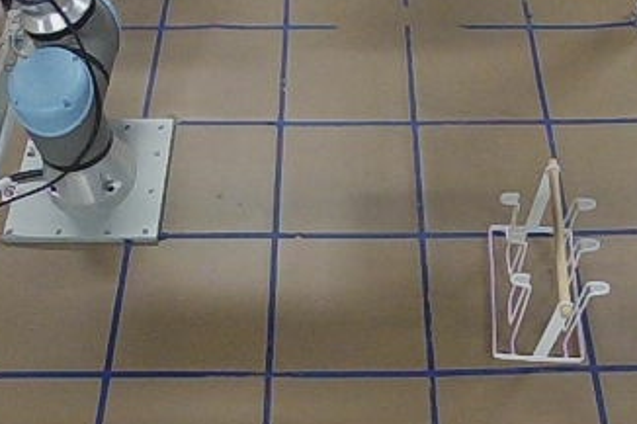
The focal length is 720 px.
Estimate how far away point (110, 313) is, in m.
1.114
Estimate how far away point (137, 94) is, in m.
1.334
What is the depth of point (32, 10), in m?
1.049
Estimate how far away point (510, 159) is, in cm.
125.5
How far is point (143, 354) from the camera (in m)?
1.078
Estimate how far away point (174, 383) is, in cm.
105.5
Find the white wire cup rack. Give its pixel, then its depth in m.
(538, 297), 1.118 m
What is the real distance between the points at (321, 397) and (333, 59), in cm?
67.7
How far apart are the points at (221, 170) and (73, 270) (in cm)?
29.7
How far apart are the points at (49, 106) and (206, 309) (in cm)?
36.8
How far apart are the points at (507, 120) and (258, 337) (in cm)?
59.9
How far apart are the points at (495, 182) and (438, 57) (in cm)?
30.6
